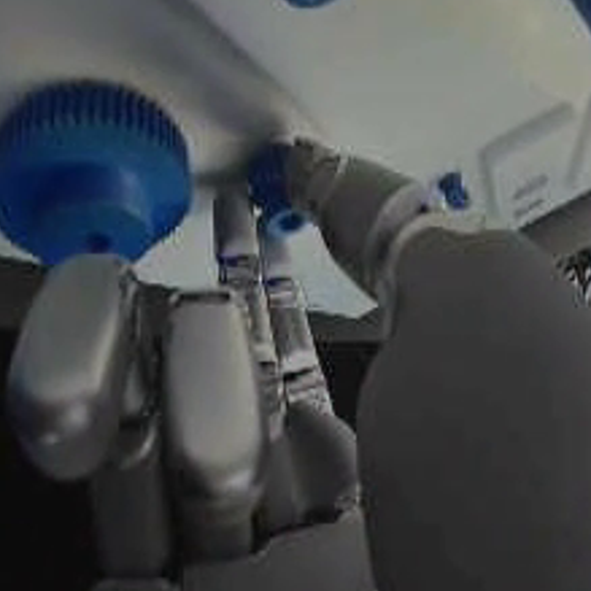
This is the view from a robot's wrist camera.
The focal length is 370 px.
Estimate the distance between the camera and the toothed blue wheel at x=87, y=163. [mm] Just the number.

86

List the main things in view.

Robot hand, blue toothed wheel, small blue parts, pale surface

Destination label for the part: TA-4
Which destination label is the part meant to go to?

TA-4

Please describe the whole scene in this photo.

A grey and silver robot hand reaches toward a pale surface, with its thumb and fingers near a small blue part. A blue toothed wheel is on the left, and a few other bits of blue can be seen around the surface. The area below the surface is dark.

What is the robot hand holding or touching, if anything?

It seems to be touching a small blue part.

